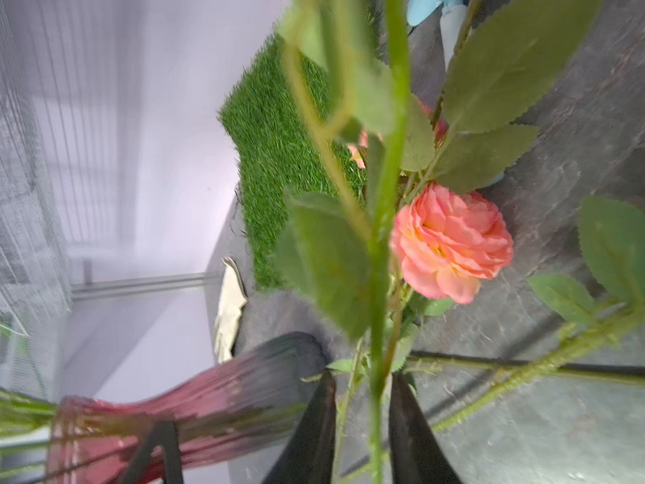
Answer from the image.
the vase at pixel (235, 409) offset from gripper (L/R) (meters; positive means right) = -0.117
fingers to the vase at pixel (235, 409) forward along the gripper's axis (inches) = 3.8
